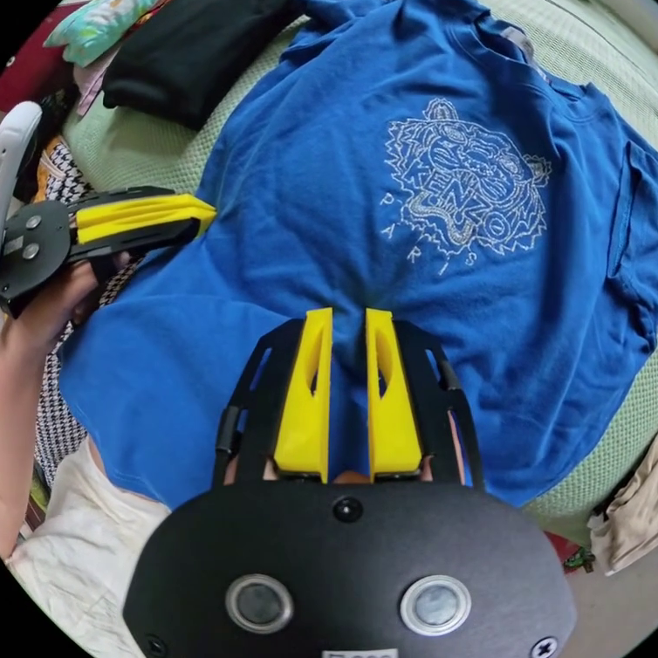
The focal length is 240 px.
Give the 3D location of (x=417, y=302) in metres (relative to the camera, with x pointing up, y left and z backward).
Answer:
(0.017, -0.056, -0.147)

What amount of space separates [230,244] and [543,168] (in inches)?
10.06

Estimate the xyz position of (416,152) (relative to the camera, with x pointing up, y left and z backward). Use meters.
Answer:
(0.126, -0.059, -0.138)

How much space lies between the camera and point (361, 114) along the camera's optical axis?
0.141 metres

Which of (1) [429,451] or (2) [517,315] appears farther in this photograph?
(2) [517,315]

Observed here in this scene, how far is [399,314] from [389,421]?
3.67 inches

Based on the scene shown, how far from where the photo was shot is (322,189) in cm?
15.3

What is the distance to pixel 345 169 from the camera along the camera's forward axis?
5.84 inches

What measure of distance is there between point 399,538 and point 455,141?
0.711 ft

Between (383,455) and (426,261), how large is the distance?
0.400 ft

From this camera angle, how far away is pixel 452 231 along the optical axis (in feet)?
0.452

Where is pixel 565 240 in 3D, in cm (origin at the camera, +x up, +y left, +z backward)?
(6.3, -16.6, -11.2)

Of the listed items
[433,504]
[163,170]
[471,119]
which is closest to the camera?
[433,504]

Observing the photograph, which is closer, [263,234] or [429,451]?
[429,451]

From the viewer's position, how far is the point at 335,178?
5.93 inches

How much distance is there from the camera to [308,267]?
0.164 metres

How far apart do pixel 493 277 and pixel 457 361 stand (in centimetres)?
6.1

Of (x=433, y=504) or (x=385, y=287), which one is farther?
(x=385, y=287)

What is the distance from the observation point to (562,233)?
0.114m

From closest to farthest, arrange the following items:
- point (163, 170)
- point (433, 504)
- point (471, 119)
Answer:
point (433, 504) → point (471, 119) → point (163, 170)

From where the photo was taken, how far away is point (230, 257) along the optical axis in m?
0.182

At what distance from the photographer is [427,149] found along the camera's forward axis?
136 millimetres

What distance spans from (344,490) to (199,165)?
0.275 metres
